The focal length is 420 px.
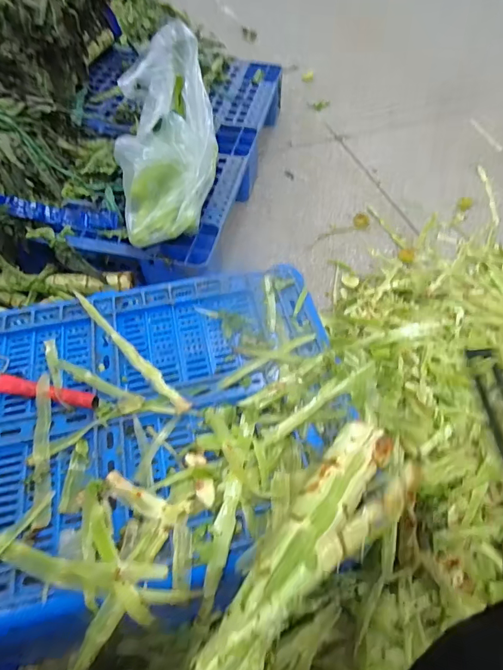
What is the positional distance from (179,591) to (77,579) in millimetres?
98

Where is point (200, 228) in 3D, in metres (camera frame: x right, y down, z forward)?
(-0.120, -0.252, 1.003)

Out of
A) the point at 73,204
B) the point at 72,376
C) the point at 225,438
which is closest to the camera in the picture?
the point at 225,438

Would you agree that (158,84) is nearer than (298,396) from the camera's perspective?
No

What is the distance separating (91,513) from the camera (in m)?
0.44

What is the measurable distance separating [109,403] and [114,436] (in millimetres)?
42

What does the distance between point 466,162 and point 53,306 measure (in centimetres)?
141.7

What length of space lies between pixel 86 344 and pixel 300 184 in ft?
3.21

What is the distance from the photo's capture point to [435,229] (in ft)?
4.03

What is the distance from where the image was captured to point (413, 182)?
52.31 inches

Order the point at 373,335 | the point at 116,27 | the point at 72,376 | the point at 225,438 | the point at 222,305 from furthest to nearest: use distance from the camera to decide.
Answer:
the point at 116,27 > the point at 373,335 > the point at 222,305 > the point at 72,376 > the point at 225,438

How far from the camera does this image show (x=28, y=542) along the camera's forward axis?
43.4 centimetres

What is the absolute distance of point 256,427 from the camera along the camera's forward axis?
501 millimetres

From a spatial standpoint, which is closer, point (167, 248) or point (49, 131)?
point (167, 248)

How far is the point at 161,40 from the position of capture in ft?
3.26

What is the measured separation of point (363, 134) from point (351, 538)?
153.4cm

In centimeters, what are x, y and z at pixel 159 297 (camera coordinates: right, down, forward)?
(-13.2, -5.3, 60.8)

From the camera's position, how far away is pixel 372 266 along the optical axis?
3.690ft

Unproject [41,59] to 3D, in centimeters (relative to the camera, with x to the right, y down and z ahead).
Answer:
(-59.8, -78.7, 120.9)

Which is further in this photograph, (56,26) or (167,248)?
(56,26)

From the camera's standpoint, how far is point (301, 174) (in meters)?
1.36

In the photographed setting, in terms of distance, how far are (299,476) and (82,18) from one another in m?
1.41

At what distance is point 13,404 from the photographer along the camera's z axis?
0.52 meters
